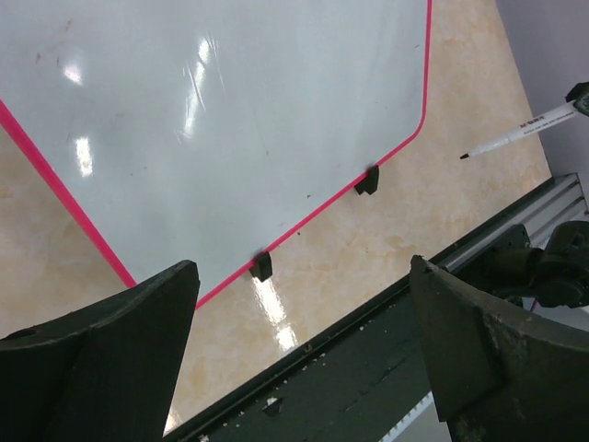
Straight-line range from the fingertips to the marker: 22.7 centimeters.
